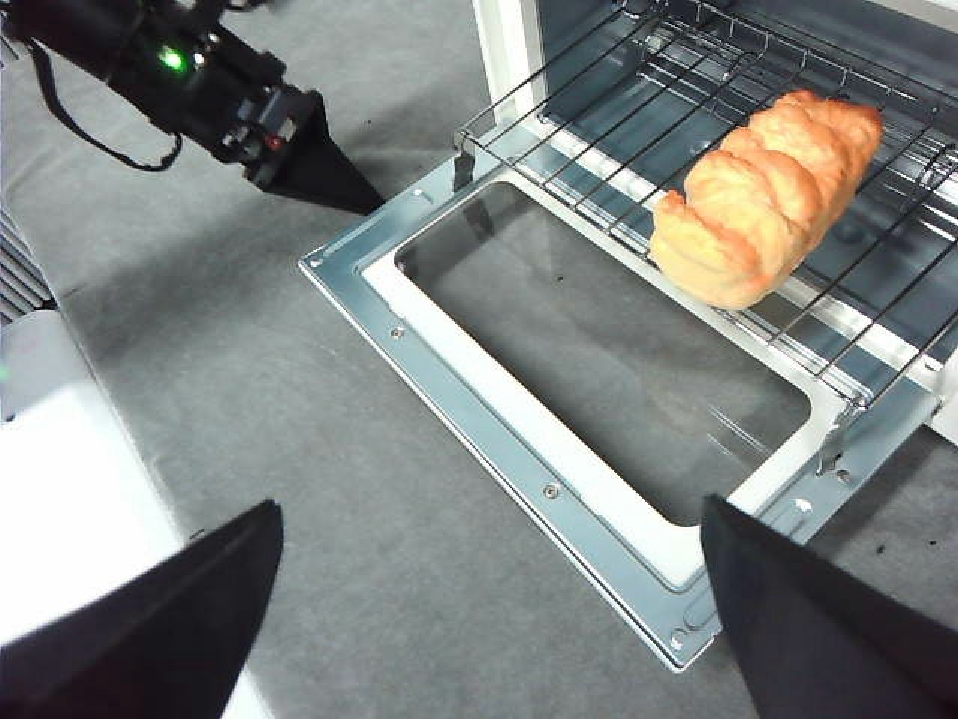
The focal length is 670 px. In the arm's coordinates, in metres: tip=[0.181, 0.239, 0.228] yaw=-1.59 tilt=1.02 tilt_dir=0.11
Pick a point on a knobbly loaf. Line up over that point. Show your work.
Knobbly loaf: pixel (767, 186)
Spot straight below the gripper: (585, 712)
Error right in the picture ≈ 0.092 m
Error up in the picture ≈ 0.161 m
Picture right, in the arm's axes = (cos(yaw), sin(yaw)) = (cos(-1.59), sin(-1.59)) = (-0.019, -1.000)
Picture up, in the arm's axes = (-sin(yaw), cos(yaw)) = (1.000, -0.019)
Move = error right × picture right + error up × picture up = 0.092 × (-0.019, -1.000) + 0.161 × (1.000, -0.019) = (0.159, -0.095) m
New position = tip + move = (0.181, 0.239) + (0.159, -0.095) = (0.340, 0.144) m
Distance to move = √(0.159² + (-0.095)²) = 0.185 m
Lined up already (within 0.02 m)? 0.185 ≥ 0.02, so no
